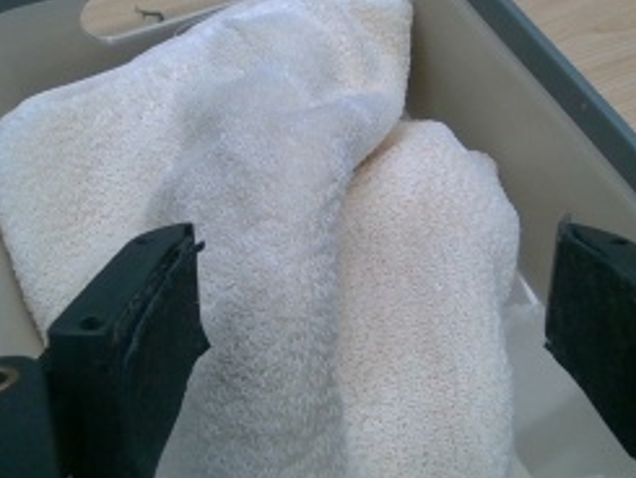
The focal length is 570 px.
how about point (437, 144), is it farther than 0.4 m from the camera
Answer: No.
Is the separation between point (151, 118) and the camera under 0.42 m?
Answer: Yes.
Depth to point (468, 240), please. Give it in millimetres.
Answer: Around 163 mm.
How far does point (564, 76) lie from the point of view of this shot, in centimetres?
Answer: Around 18.1 cm.
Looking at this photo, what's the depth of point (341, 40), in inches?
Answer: Around 8.2 in.
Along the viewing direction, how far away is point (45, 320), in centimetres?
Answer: Around 16.7 cm.
